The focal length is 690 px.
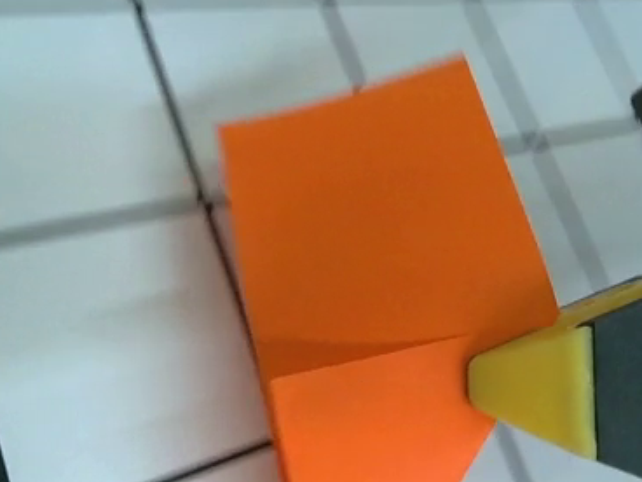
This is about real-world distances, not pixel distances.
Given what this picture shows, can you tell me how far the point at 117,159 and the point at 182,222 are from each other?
0.036 meters

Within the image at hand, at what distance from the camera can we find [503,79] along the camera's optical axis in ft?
1.304

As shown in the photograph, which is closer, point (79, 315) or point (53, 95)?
point (79, 315)

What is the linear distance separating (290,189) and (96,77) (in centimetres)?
11.1

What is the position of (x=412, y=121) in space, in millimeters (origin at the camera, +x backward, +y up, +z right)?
(-233, 39, 30)

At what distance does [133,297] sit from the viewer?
10.14 inches

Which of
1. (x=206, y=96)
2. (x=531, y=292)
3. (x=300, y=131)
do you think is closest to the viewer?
(x=531, y=292)

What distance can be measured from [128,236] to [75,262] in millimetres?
23

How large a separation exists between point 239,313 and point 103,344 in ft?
0.180

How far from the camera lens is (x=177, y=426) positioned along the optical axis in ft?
0.809

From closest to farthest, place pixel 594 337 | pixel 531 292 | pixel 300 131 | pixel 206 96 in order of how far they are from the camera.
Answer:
pixel 594 337
pixel 531 292
pixel 300 131
pixel 206 96

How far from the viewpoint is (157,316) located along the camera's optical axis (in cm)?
25.9

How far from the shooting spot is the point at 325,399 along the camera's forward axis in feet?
0.653

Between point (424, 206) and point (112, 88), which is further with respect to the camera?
point (112, 88)

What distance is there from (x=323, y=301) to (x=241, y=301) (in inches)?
2.80

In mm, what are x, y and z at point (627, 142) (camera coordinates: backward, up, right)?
(-427, 59, 186)

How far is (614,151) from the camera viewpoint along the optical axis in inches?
16.49

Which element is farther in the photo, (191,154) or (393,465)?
(191,154)

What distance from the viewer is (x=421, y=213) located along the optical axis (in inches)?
8.63

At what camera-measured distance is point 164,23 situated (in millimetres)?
310

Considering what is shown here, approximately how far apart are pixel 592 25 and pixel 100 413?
0.390 meters

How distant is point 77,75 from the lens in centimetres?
28.2

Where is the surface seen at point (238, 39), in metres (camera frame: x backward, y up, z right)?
(-0.325, 0.094, -0.039)
